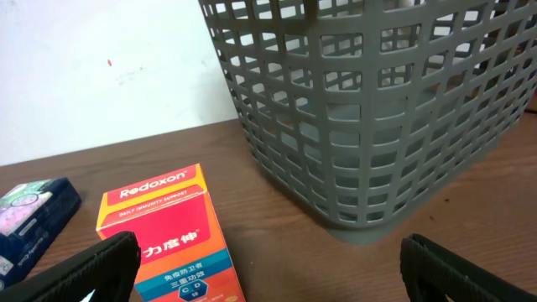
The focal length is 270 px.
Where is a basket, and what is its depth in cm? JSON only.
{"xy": [329, 59], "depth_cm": 16.5}
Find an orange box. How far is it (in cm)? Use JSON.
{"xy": [159, 208], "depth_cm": 16.8}
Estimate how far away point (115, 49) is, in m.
0.522
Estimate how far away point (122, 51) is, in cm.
52.6
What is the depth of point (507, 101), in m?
0.322
